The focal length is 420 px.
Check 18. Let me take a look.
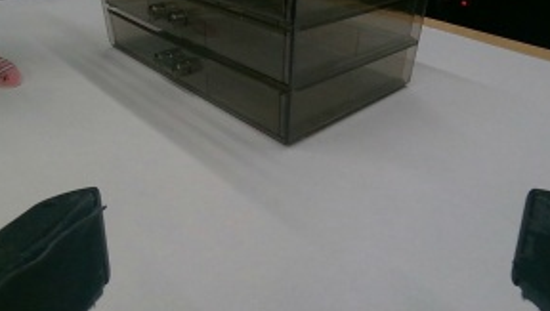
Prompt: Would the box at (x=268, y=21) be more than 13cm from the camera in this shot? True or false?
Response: True.

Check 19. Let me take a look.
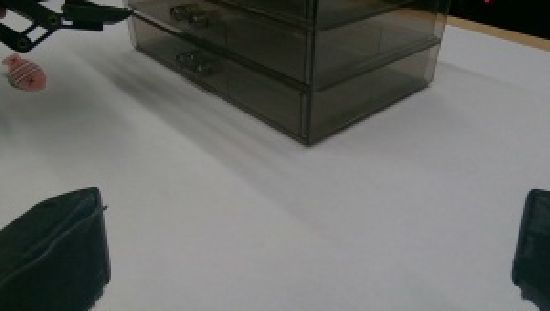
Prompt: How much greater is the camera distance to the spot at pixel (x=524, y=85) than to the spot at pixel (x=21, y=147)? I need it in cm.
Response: 7.5

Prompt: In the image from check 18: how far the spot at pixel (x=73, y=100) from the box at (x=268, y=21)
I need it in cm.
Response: 16.0

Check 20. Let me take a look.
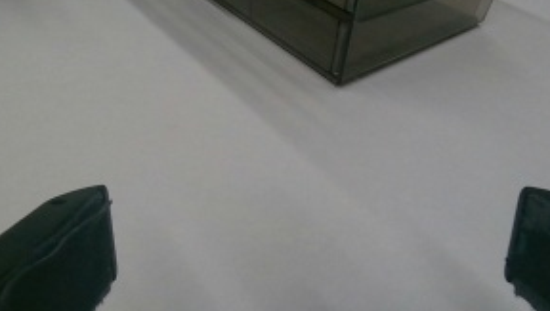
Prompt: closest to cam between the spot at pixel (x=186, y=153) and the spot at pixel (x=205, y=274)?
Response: spot at pixel (x=205, y=274)

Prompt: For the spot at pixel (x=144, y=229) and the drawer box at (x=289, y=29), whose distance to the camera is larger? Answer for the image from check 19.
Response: drawer box at (x=289, y=29)

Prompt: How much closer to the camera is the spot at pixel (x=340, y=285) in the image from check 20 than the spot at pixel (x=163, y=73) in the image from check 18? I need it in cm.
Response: 19.5

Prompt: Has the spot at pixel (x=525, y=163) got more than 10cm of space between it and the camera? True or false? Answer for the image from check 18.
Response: True.

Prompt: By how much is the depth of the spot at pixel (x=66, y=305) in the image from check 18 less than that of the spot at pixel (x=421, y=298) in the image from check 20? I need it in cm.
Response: 6.4

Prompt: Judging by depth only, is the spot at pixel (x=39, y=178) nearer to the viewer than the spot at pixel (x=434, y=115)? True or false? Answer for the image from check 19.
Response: True.

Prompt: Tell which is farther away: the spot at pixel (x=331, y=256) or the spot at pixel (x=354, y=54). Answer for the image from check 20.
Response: spot at pixel (x=354, y=54)

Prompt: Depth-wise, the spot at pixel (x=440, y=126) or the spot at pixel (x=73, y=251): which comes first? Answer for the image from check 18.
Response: spot at pixel (x=73, y=251)

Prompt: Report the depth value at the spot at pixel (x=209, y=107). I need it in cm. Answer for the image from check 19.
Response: 29.3

